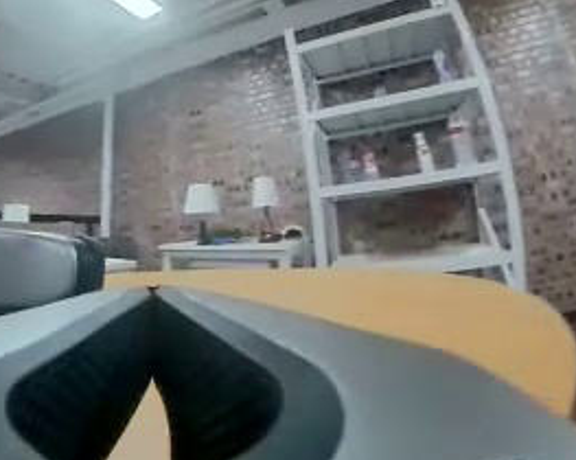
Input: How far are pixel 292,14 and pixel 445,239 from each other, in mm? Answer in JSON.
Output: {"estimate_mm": 1956}
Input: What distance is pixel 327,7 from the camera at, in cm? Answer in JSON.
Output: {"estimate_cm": 226.8}
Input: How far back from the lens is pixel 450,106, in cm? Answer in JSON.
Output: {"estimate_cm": 191.4}
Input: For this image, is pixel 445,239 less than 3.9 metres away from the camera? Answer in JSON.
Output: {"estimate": true}
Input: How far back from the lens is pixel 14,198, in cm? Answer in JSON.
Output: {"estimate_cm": 345.3}
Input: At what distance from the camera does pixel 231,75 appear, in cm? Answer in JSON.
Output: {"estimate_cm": 252.1}
